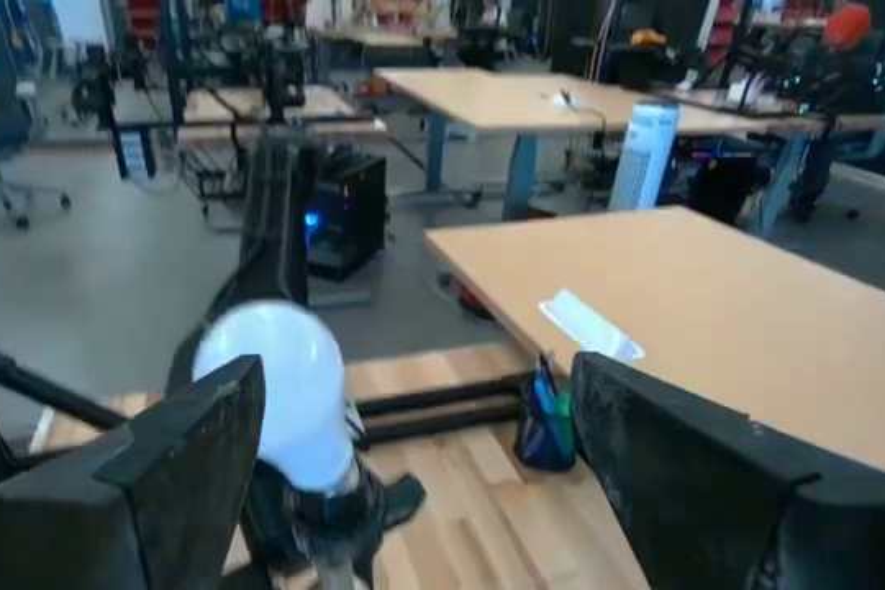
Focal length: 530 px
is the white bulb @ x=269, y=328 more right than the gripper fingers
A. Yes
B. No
B
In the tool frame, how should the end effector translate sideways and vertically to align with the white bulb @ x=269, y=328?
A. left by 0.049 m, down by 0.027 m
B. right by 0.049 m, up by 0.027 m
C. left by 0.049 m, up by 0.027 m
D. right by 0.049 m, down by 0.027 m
A
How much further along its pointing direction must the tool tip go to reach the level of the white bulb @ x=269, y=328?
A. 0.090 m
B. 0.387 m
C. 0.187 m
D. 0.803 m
A
